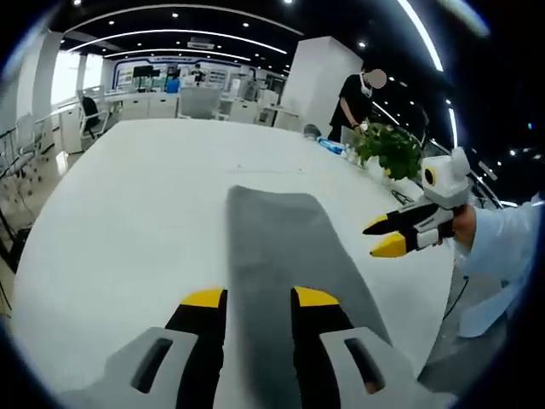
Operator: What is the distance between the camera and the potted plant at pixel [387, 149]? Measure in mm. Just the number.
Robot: 686
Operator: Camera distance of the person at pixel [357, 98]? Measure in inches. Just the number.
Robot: 58.7
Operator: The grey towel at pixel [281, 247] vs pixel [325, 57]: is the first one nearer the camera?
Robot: Yes
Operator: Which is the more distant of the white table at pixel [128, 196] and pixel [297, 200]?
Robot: pixel [297, 200]
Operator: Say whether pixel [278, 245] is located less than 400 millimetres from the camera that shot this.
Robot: Yes
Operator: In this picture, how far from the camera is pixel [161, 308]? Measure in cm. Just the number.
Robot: 14.5
